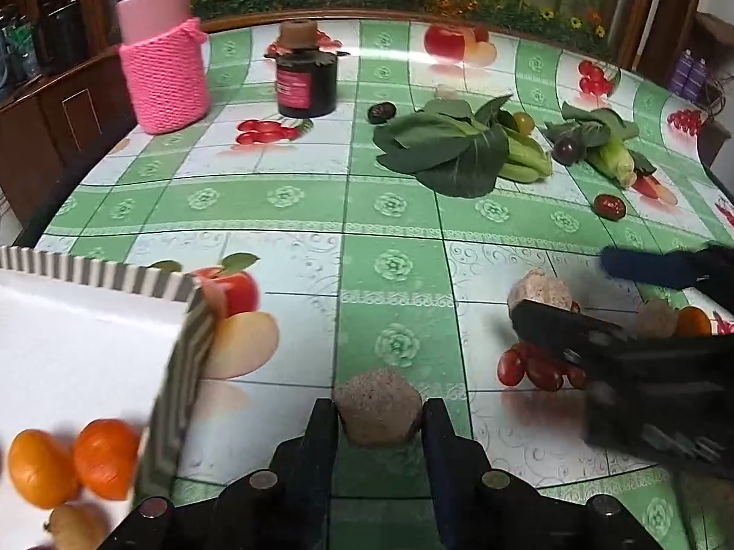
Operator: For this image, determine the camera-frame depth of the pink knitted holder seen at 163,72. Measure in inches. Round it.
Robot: Roughly 9 in
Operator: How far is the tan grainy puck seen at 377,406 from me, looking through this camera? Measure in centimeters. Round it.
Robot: Roughly 11 cm
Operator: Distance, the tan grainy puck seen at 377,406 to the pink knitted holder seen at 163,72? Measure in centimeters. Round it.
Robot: Roughly 32 cm
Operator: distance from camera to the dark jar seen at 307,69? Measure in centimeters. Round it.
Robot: Roughly 26 cm
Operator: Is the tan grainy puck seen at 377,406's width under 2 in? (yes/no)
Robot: Yes
